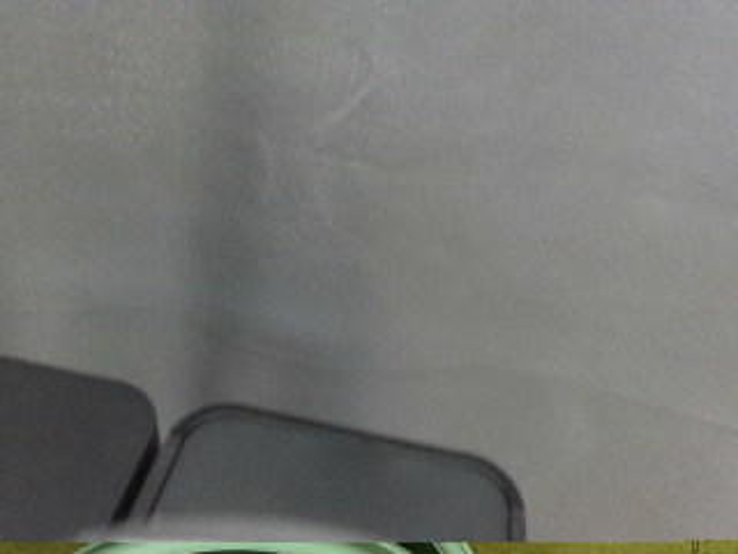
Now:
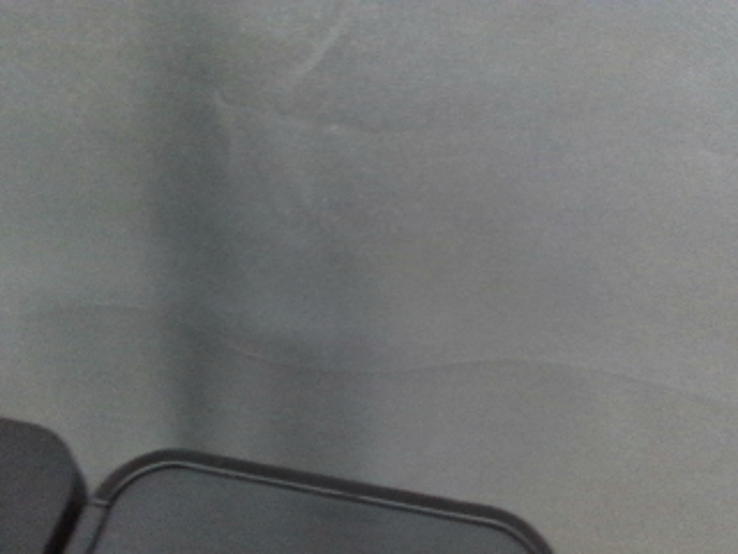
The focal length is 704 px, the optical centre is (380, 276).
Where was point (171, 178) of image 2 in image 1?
[213, 198]
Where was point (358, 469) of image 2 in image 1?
hidden
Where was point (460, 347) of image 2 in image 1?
[446, 353]
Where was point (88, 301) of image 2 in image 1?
[125, 300]
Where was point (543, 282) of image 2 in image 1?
[518, 300]
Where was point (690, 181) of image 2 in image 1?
[641, 222]
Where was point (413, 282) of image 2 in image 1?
[411, 295]
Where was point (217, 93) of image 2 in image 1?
[261, 131]
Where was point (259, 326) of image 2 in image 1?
[275, 328]
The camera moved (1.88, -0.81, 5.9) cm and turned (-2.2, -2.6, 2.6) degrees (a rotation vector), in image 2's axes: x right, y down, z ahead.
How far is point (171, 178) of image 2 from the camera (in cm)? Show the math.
Match in image 1: (213, 198)
Lens distortion: small
Corrected for the turn = (213, 198) rotated by (2.2, 2.6, -2.6) degrees = (242, 178)
Shift in x = 242 - 171 = 71 px
Pixels from centre = 242 - 380 = -138 px
Depth = (focal length · move right - pixels from centre · move ahead) / shift = (704 · 1.88 - (-138) · 5.9) / 71 = (1323.52 - (-814.2)) / 71 = 2137.72 / 71 = 30.1 cm
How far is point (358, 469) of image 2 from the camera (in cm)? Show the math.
Match in image 1: hidden, so can't triangulate
Estimated depth ≈ 40.6 cm
